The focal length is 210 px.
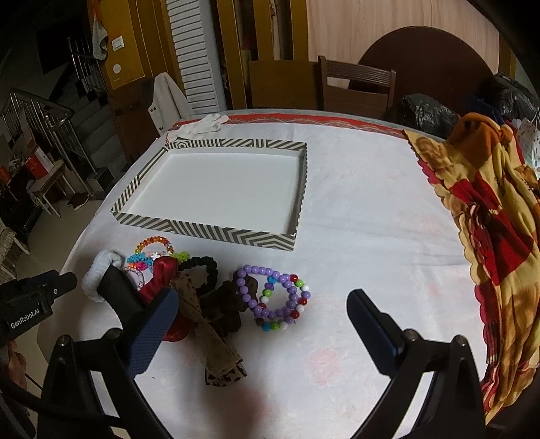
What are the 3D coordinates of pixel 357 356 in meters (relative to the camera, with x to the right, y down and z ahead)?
(0.108, 0.140, 0.181)

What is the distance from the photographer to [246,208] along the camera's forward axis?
0.32 metres

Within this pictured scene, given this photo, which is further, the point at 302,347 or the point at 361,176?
the point at 361,176

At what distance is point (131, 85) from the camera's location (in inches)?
30.27

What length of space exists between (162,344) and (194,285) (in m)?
0.09

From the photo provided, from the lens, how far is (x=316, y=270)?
25.1 cm

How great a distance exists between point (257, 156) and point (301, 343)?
350 millimetres

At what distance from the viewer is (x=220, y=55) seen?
2.861ft

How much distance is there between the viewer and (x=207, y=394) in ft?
0.55

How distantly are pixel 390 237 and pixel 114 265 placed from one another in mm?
421

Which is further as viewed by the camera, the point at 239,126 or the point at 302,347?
the point at 239,126

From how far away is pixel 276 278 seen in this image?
9.52 inches

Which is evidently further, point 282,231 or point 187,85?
point 187,85

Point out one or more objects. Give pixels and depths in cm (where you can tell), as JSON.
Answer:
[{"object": "patterned orange cloth", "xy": [489, 220]}, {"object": "tan fabric bow", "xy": [209, 338], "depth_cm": 18.3}, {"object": "wooden chair", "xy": [358, 84], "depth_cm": 81.6}, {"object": "empty striped tray", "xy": [209, 229], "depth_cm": 26.8}]

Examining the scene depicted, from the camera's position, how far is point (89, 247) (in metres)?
0.30

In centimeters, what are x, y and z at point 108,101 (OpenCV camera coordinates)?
(-89.7, -76.4, 78.1)

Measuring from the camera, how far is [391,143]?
436 millimetres

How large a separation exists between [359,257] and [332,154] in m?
0.25
